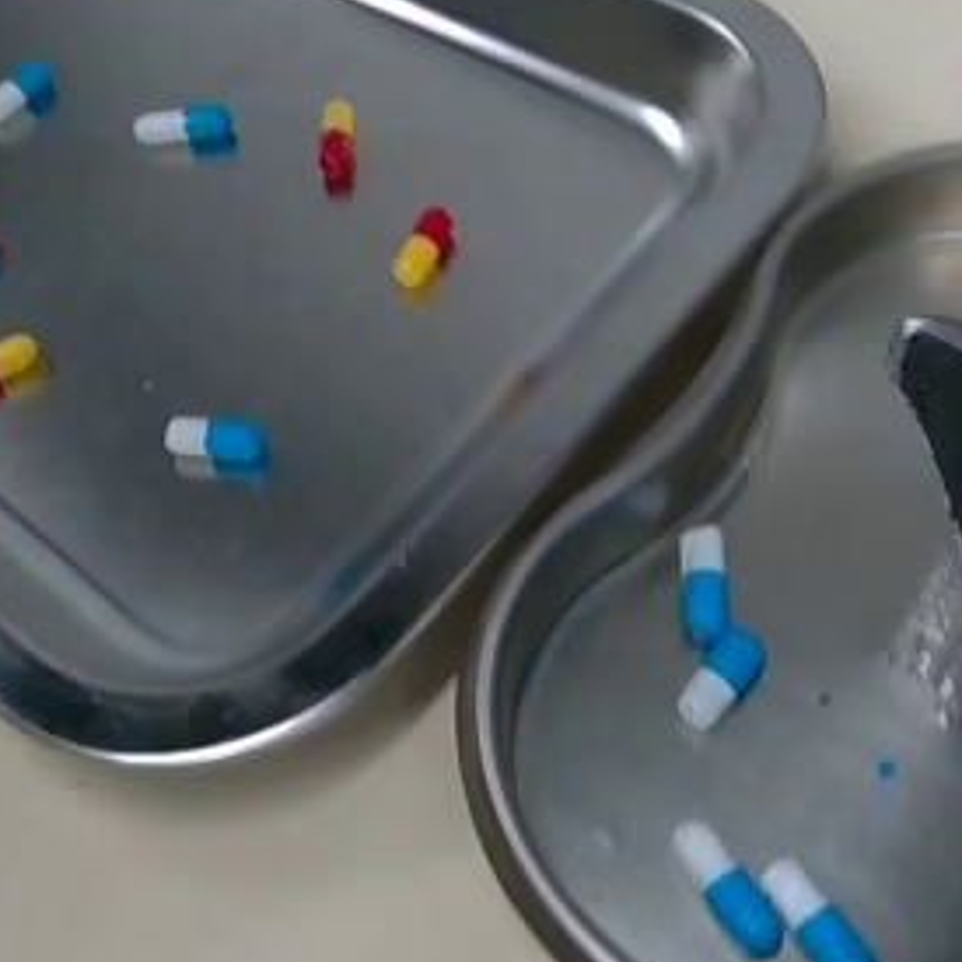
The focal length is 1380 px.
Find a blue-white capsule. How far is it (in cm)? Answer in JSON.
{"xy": [701, 547], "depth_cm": 22.8}
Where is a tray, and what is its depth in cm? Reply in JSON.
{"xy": [606, 113], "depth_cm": 31.1}
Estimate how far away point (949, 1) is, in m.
0.31
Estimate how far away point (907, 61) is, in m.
0.30
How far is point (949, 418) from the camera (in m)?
0.10
